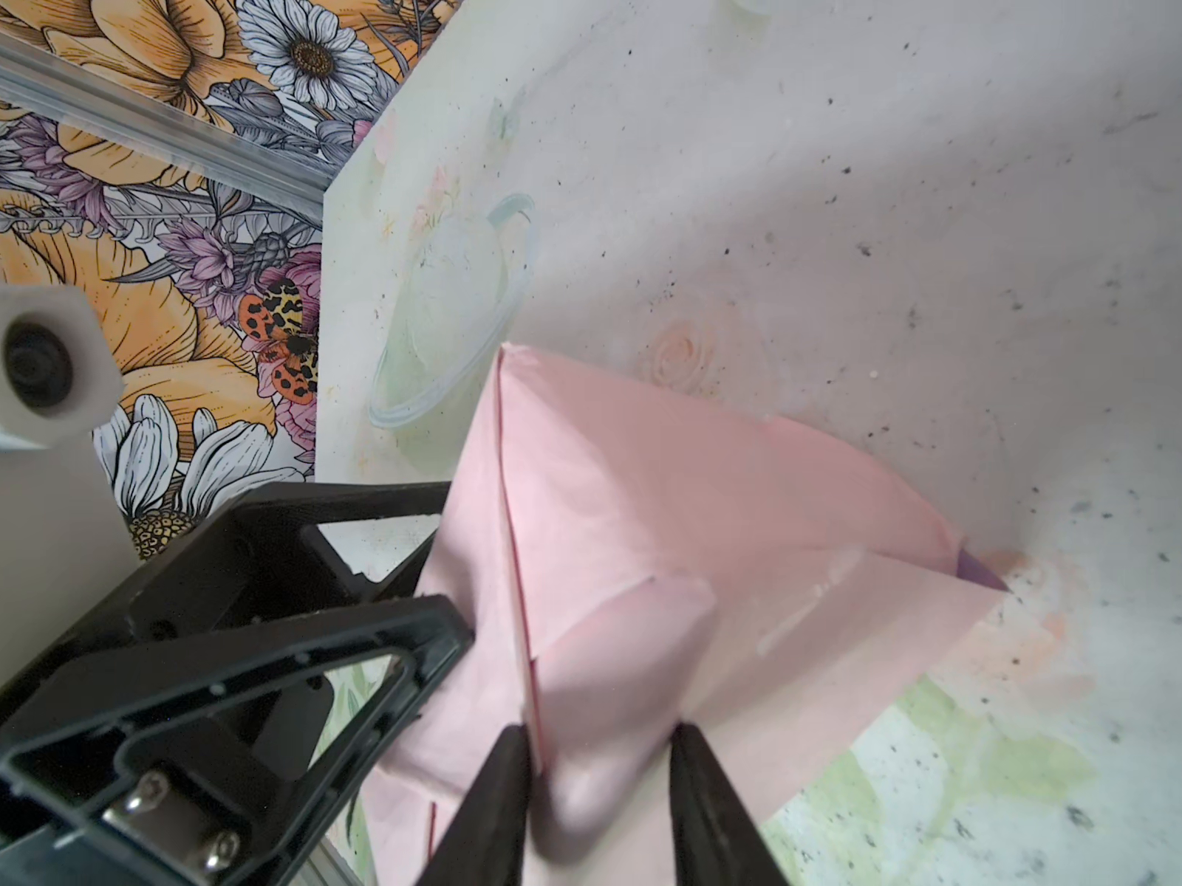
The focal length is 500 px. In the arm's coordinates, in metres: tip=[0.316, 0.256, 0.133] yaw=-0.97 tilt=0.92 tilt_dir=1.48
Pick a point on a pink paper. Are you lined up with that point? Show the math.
Pink paper: pixel (625, 604)
Where the gripper would land if it went straight down: (594, 753)
Offset right in the image ≈ 0.017 m
Offset up in the image ≈ 0.030 m
Image right, in the arm's axes = (cos(yaw), sin(yaw)) = (cos(-0.97), sin(-0.97)) = (0.565, -0.825)
Image up, in the arm's axes = (-sin(yaw), cos(yaw)) = (0.825, 0.565)
Move = offset right · image right + offset up · image up = 0.017 · (0.565, -0.825) + 0.030 · (0.825, 0.565) = (0.034, 0.003) m
Target = tip + move = (0.316, 0.256) + (0.034, 0.003) = (0.350, 0.259) m
Distance to move = √(0.034² + 0.003²) = 0.034 m
Lined up (within 0.02 m)? 0.034 ≥ 0.02, so no
